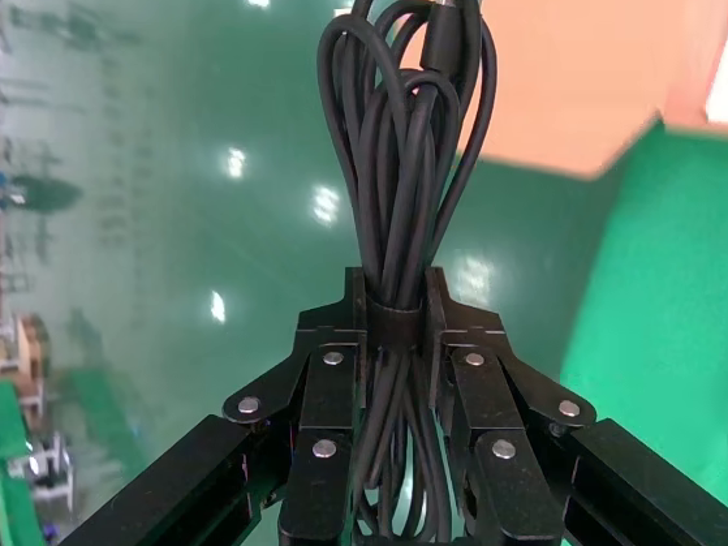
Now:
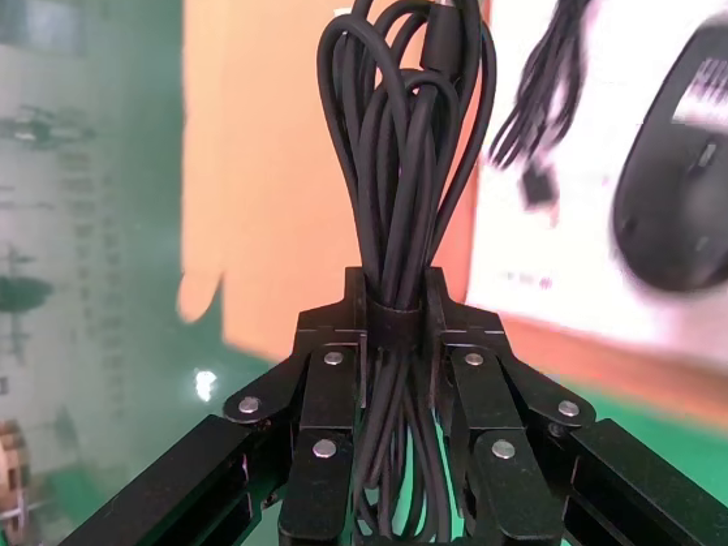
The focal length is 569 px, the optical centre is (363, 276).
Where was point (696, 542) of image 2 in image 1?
on the gripper
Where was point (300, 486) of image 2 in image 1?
on the gripper
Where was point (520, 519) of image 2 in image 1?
on the gripper
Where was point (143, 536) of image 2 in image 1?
on the gripper
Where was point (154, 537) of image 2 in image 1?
on the gripper
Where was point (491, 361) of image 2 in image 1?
on the gripper
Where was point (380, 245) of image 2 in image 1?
on the gripper
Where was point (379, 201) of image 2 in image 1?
on the gripper
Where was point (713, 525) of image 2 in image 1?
on the gripper
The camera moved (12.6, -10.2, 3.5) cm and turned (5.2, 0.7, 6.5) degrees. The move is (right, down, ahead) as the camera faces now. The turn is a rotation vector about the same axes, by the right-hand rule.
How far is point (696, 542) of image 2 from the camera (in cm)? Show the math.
Same point in image 1: it moves with the camera, so can't triangulate
Depth by eye ≈ 7.8 cm
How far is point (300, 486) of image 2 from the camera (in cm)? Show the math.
Same point in image 1: it moves with the camera, so can't triangulate
Depth by eye ≈ 8.5 cm
